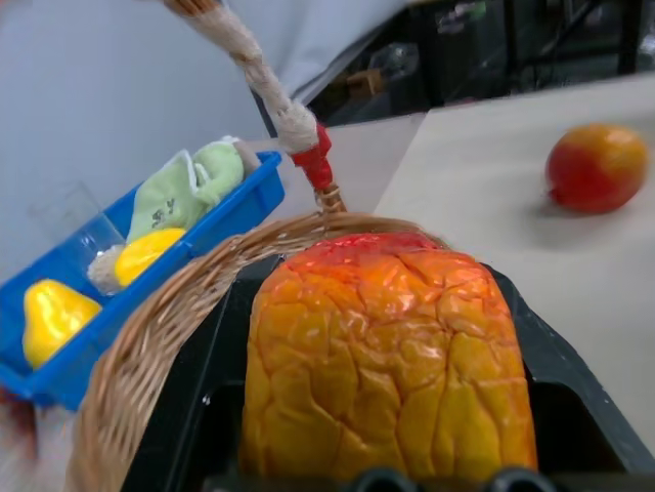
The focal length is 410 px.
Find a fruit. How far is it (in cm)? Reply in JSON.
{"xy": [385, 363], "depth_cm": 5.7}
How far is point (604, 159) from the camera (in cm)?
29.3
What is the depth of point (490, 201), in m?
0.392
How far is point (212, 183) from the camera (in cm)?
45.4
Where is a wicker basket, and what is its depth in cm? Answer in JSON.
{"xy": [128, 378], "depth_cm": 22.6}
